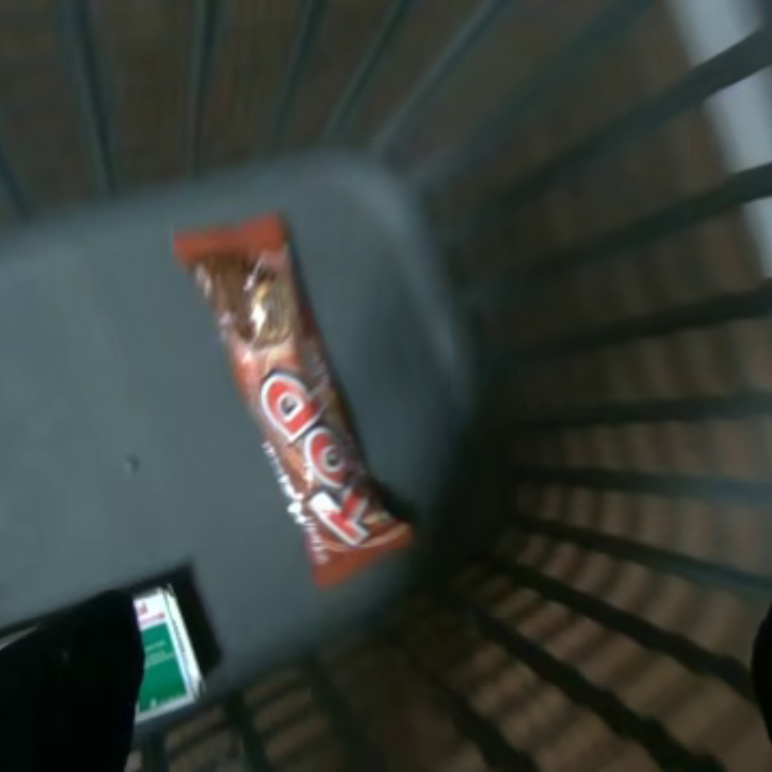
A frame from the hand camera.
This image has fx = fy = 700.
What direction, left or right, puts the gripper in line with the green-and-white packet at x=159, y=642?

Left

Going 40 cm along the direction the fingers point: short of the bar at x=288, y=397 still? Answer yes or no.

No

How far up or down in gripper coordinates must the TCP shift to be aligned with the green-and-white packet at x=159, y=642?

Down by 16.0 cm

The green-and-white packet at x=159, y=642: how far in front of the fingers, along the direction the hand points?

15.0 cm

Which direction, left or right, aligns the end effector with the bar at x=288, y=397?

Left

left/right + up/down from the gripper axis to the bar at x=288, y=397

Left by 7.9 cm, then down by 7.9 cm

